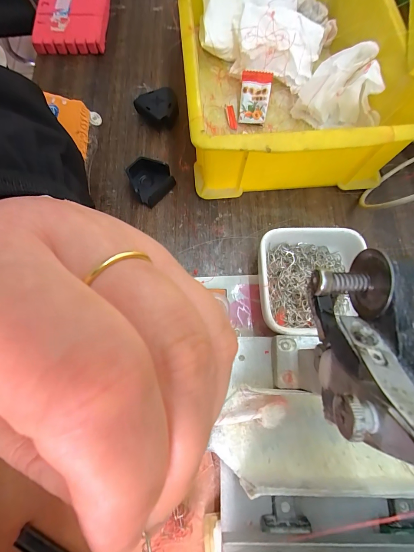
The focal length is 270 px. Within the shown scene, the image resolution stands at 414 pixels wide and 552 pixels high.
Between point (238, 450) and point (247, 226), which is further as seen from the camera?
point (247, 226)

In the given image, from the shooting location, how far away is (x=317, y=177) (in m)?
0.234

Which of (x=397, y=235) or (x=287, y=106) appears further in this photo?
(x=287, y=106)

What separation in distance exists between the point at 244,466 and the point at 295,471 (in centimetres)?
3.1

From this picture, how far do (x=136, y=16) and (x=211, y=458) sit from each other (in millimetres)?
472

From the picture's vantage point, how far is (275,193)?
0.255m

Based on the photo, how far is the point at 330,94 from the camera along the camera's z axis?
245 mm

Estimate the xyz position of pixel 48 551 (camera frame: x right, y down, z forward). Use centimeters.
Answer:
(-9.9, 17.3, 16.8)

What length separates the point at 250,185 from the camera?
0.243m

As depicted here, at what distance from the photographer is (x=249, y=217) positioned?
24.7cm

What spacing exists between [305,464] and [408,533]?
0.062m

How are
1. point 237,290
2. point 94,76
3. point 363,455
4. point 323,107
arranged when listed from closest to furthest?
1. point 363,455
2. point 237,290
3. point 323,107
4. point 94,76

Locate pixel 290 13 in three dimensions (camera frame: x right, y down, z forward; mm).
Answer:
(84, -264, 269)

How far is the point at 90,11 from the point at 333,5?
270 millimetres

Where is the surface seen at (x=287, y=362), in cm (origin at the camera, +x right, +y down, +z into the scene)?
(5.4, 5.8, 18.1)

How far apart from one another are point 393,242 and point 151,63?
0.321m

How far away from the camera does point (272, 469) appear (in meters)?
0.165

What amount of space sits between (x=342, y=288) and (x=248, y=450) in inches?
5.17

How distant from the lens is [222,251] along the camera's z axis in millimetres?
236

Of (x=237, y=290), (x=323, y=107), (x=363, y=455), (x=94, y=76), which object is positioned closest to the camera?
(x=363, y=455)

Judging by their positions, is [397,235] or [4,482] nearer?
[4,482]

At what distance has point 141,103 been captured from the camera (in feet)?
0.841

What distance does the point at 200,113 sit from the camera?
0.181 metres
